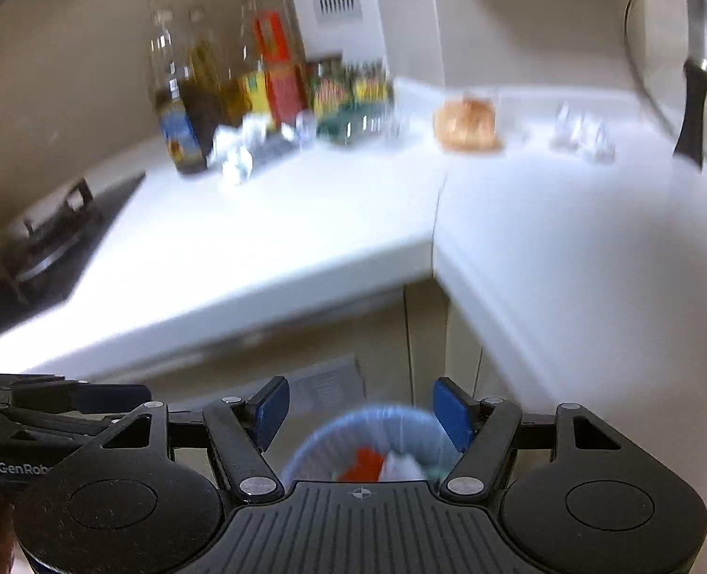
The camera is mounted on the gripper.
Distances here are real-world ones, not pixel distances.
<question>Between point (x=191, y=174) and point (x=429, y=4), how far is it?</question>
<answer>It comes to 424 mm.</answer>
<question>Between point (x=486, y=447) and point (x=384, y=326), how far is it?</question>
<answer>It comes to 282 mm.</answer>
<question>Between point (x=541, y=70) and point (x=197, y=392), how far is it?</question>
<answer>It comes to 629 mm.</answer>
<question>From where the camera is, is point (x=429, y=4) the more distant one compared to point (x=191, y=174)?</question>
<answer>No.</answer>
